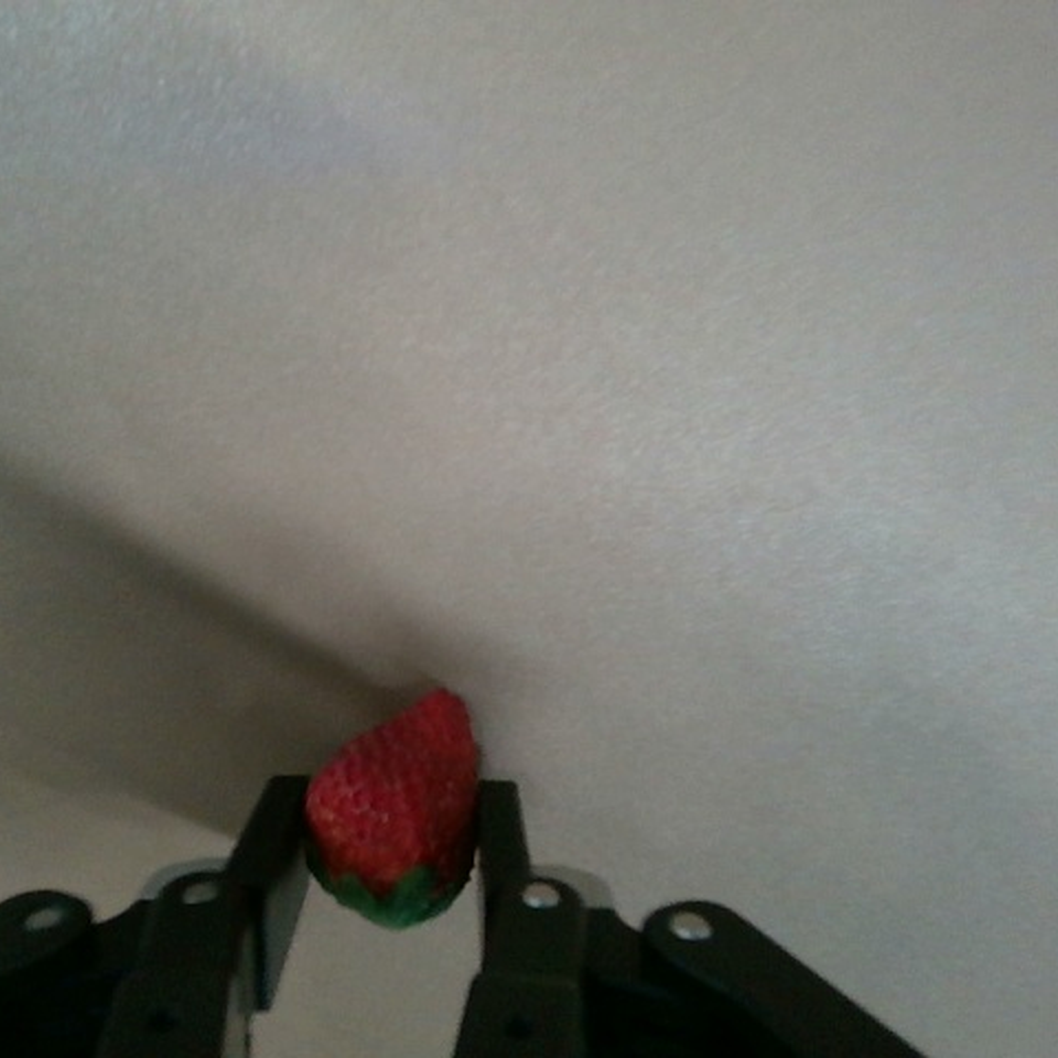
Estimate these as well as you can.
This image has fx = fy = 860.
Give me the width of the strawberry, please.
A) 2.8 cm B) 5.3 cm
A
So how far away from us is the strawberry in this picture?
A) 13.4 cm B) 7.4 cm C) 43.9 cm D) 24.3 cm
A
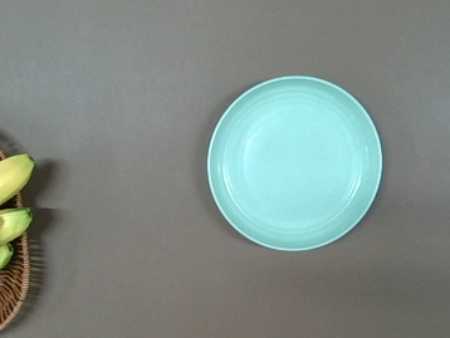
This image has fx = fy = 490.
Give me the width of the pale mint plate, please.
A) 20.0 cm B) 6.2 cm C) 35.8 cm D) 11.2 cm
A
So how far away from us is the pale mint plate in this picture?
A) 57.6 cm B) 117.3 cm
A
